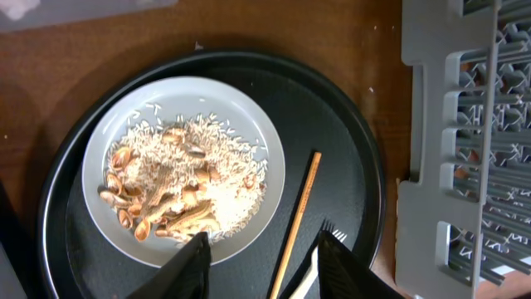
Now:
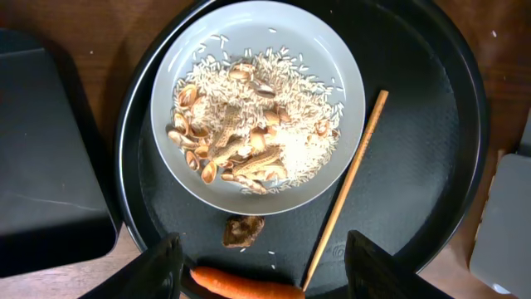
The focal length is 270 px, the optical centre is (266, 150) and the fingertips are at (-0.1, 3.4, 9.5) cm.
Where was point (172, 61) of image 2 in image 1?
[108, 125]
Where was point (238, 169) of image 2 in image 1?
[171, 224]
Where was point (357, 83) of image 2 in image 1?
[276, 141]
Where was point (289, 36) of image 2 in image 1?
[217, 104]
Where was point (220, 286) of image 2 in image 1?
out of view
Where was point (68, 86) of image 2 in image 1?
out of view
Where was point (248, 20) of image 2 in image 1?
[180, 91]
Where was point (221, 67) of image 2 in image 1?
[155, 131]
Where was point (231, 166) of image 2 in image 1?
[165, 222]
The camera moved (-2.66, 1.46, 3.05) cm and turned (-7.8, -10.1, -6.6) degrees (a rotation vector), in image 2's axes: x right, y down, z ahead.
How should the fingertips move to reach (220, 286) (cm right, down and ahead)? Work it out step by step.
Match in image 1: out of view, so can't triangulate
Depth by eye ~ 28.1 cm
Right of the camera = (x - centre x) * depth / focal length = (220 - 266) * 28.1 / 270 = -4.8 cm
Down from the camera = (y - centre y) * depth / focal length = (286 - 150) * 28.1 / 270 = 14.2 cm
Offset = (right, down, depth) - fingertips = (-4.8, 14.2, 28.1) - (-0.1, 3.4, 9.5) = (-4.7, 10.8, 18.6) cm
Between the fingers? no
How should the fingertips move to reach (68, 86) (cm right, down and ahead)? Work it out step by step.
Match in image 1: out of view, so can't triangulate
Depth by eye ~ 22.9 cm
Right of the camera ~ -17.0 cm
Down from the camera ~ -5.5 cm
Offset = (right, down, depth) - fingertips = (-17.0, -5.5, 22.9) - (-0.1, 3.4, 9.5) = (-16.9, -8.9, 13.4) cm
Between the fingers? no
